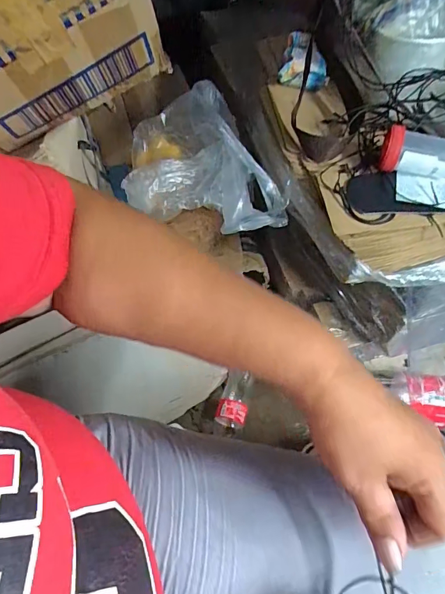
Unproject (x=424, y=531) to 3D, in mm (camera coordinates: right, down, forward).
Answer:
(118, 137, 238)

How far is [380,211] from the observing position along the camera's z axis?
1.316ft

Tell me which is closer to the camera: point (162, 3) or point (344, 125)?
point (344, 125)

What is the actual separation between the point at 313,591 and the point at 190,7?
0.87m

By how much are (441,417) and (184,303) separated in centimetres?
60.8

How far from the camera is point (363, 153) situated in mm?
445

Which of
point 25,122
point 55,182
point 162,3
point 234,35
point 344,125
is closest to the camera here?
point 55,182

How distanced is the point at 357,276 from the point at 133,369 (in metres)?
0.43

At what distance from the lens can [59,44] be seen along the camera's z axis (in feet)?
1.12

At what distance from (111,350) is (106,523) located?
48.1 cm

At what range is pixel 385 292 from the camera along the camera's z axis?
20.27 inches

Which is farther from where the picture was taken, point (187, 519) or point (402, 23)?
point (402, 23)

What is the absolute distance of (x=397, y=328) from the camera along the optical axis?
531 mm

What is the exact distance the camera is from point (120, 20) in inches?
14.06

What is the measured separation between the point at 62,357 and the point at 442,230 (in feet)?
1.84

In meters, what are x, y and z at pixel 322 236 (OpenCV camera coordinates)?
(0.106, -0.064, 0.430)

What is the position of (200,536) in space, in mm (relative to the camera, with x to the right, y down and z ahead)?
(-15, 160, 273)

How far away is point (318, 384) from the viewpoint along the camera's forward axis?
237 millimetres

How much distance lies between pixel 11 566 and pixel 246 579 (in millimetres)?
180

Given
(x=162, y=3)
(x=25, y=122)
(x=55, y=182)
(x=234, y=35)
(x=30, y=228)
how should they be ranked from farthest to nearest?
(x=234, y=35)
(x=162, y=3)
(x=25, y=122)
(x=55, y=182)
(x=30, y=228)

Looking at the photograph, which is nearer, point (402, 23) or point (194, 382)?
point (402, 23)

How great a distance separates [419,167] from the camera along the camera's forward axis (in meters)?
0.41

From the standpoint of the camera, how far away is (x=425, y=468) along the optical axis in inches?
8.91
